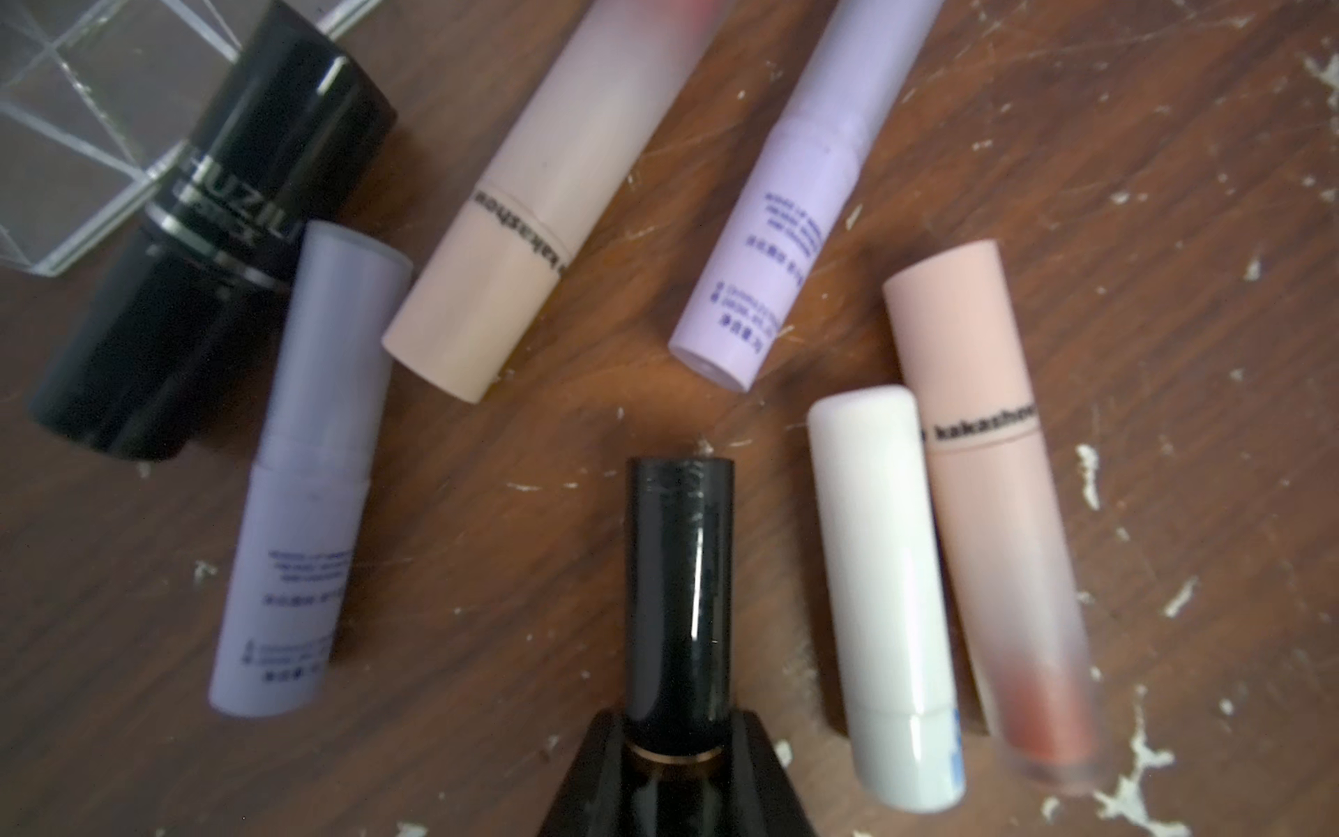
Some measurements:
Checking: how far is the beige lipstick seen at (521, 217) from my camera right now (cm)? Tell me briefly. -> Depth: 8 cm.
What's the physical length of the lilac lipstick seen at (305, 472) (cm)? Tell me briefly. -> around 8 cm
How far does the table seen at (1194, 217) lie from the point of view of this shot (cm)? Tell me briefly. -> Around 10 cm.
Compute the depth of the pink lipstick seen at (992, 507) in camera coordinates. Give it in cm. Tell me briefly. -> Roughly 8 cm from the viewpoint.
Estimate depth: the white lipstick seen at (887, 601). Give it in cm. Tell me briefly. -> Around 8 cm.
